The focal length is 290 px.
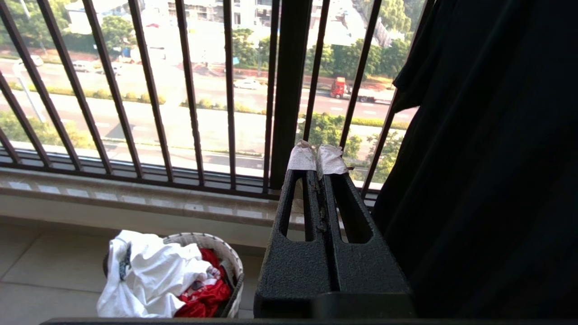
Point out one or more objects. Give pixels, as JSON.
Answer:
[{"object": "basket", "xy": [226, 257]}, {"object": "T-shirt", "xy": [149, 276]}]

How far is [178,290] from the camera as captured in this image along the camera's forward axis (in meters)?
0.757

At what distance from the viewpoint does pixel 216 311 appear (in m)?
0.762
